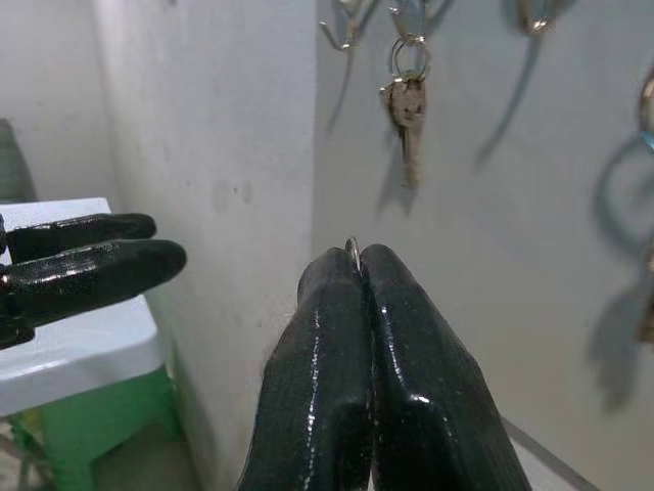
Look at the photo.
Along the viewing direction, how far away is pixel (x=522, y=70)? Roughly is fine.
The camera is 6 in from pixel (x=522, y=70).
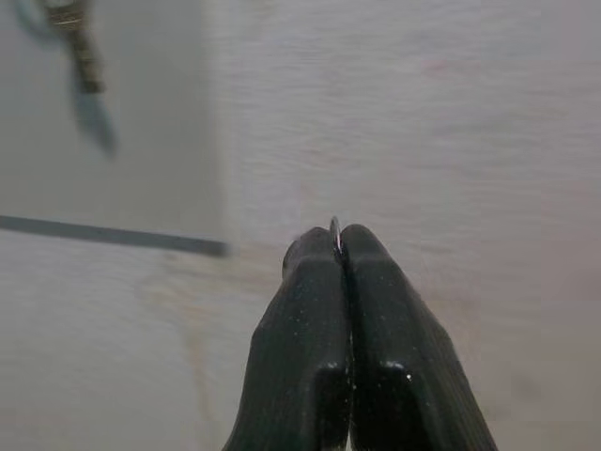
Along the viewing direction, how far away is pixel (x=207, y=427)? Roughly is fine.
The camera is 9 in from pixel (x=207, y=427).
